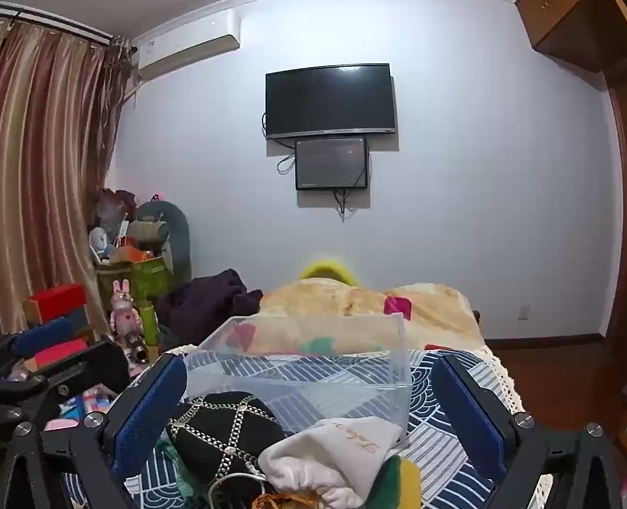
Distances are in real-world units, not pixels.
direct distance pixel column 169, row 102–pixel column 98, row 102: 600 millimetres
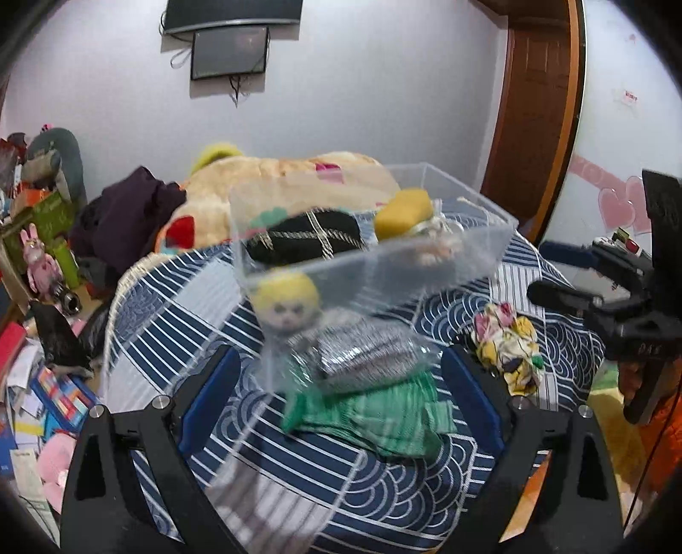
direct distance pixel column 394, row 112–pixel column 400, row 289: 1723 millimetres
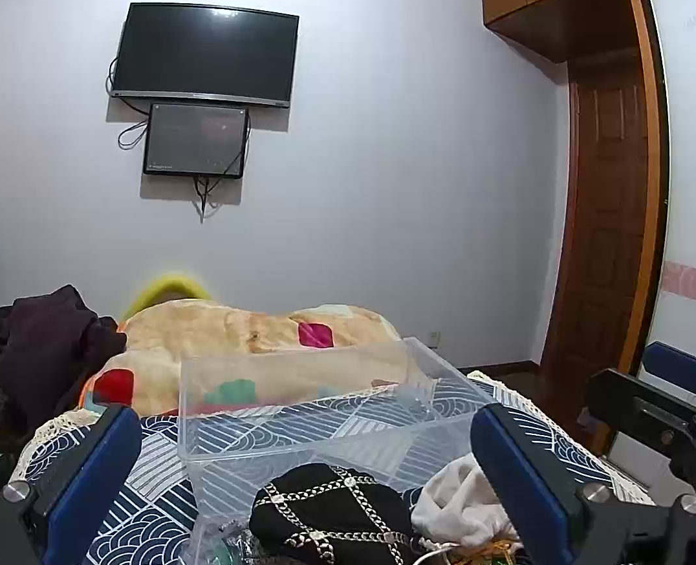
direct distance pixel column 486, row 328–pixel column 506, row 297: 227 millimetres
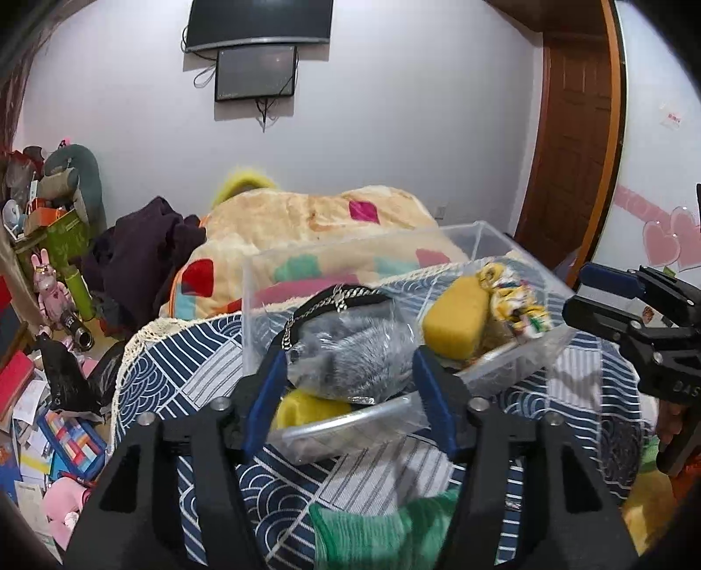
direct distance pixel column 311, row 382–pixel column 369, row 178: 1552 millimetres
